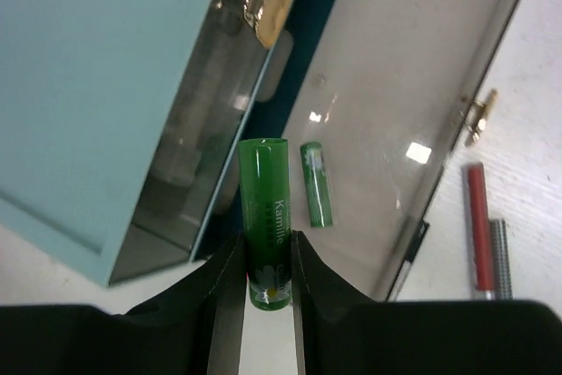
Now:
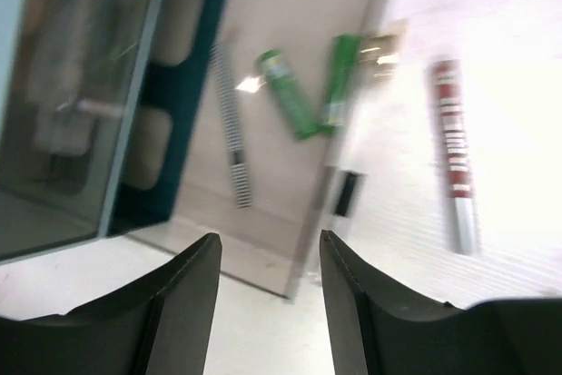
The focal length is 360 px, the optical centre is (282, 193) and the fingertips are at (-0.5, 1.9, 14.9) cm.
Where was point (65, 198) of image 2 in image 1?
[163, 222]
